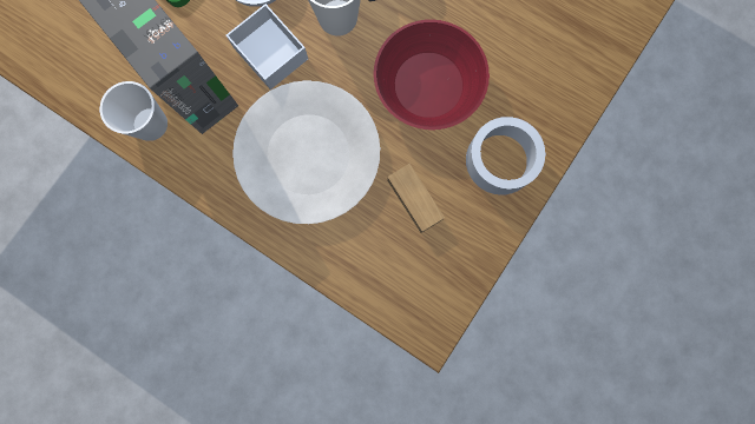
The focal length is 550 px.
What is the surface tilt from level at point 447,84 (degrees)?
0

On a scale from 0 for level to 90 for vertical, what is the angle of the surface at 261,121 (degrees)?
26

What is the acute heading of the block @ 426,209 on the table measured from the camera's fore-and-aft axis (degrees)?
31

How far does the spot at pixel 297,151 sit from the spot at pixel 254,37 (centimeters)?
19

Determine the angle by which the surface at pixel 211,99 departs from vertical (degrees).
0

